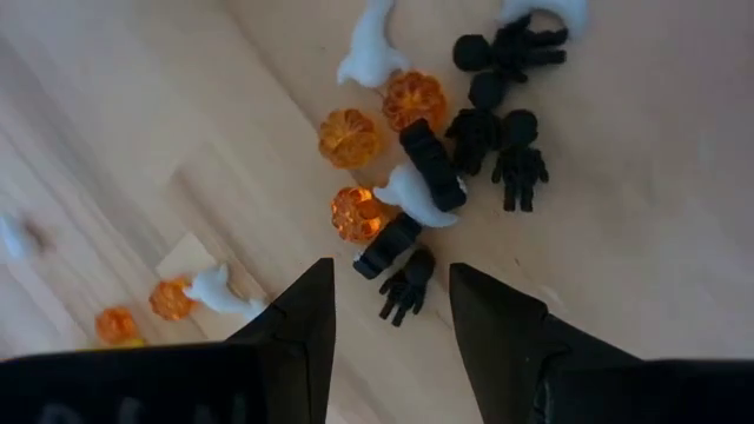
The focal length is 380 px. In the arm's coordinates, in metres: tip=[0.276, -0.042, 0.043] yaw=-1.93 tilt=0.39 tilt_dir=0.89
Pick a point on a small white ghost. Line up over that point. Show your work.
Small white ghost: pixel (372, 59)
Going straight down, the gripper lands at: (449, 237)
Error right in the picture ≈ -0.026 m
Error up in the picture ≈ 0.067 m
Picture right, in the arm's axes = (cos(yaw), sin(yaw)) = (cos(-1.93), sin(-1.93)) = (-0.352, -0.936)
Picture up, in the arm's axes = (-sin(yaw), cos(yaw)) = (0.936, -0.352)
Move = error right · picture right + error up · picture up = -0.026 · (-0.352, -0.936) + 0.067 · (0.936, -0.352) = (0.072, 0.001) m
Target = tip + move = (0.276, -0.042) + (0.072, 0.001) = (0.348, -0.041) m
Distance to move = √(0.072² + 0.001²) = 0.072 m
Lined up already (within 0.02 m)? 0.072 ≥ 0.02, so no
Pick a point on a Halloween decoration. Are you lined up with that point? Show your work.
Halloween decoration: pixel (404, 287)
Going straight down, the gripper lands at: (449, 237)
Error right in the picture ≈ -0.015 m
Error up in the picture ≈ -0.020 m
Picture right, in the arm's axes = (cos(yaw), sin(yaw)) = (cos(-1.93), sin(-1.93)) = (-0.352, -0.936)
Picture up, in the arm's axes = (-sin(yaw), cos(yaw)) = (0.936, -0.352)
Move = error right · picture right + error up · picture up = -0.015 · (-0.352, -0.936) + (-0.020) · (0.936, -0.352) = (-0.013, 0.021) m
Target = tip + move = (0.276, -0.042) + (-0.013, 0.021) = (0.263, -0.021) m
Distance to move = √((-0.013)² + 0.021²) = 0.025 m
Lined up (within 0.02 m)? 0.025 ≥ 0.02, so no
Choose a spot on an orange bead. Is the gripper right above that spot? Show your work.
Orange bead: pixel (415, 100)
Going straight down, the gripper lands at: (449, 237)
Error right in the picture ≈ -0.012 m
Error up in the picture ≈ 0.052 m
Picture right, in the arm's axes = (cos(yaw), sin(yaw)) = (cos(-1.93), sin(-1.93)) = (-0.352, -0.936)
Picture up, in the arm's axes = (-sin(yaw), cos(yaw)) = (0.936, -0.352)
Move = error right · picture right + error up · picture up = -0.012 · (-0.352, -0.936) + 0.052 · (0.936, -0.352) = (0.053, -0.007) m
Target = tip + move = (0.276, -0.042) + (0.053, -0.007) = (0.329, -0.049) m
Distance to move = √(0.053² + (-0.007)²) = 0.053 m
Lined up (within 0.02 m)? 0.053 ≥ 0.02, so no
